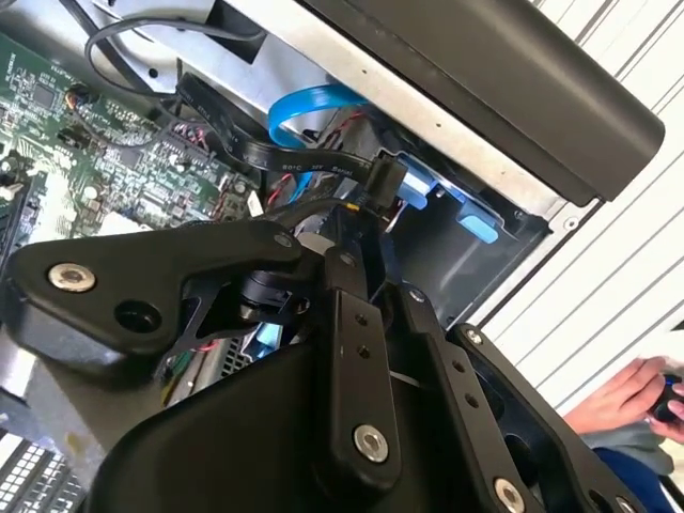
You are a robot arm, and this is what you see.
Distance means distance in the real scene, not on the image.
est. distance point (x=552, y=52) to point (x=269, y=373) - 0.12 m
lens-to-point (x=635, y=220) distance - 0.33 m
point (x=560, y=418) z-depth - 0.10 m
farthest of point (x=264, y=22) and point (x=269, y=373) - Point (x=264, y=22)
point (x=264, y=465) distance from lens - 0.06 m
point-to-point distance point (x=635, y=220)–point (x=584, y=456) - 0.31 m
point (x=584, y=456) depth estimate - 0.09 m
